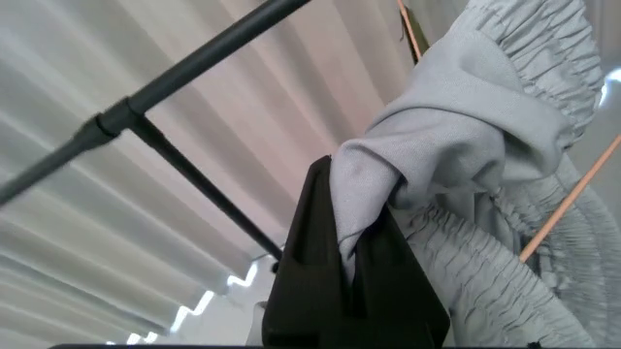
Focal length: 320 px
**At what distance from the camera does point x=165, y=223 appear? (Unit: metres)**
1.337 metres.

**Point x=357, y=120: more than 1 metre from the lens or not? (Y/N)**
Y.

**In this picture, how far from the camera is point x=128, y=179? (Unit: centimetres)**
121.8 centimetres.

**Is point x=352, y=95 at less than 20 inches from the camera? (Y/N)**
N.

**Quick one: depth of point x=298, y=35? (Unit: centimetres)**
103.5 centimetres.

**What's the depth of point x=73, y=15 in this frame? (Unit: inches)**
33.2 inches.

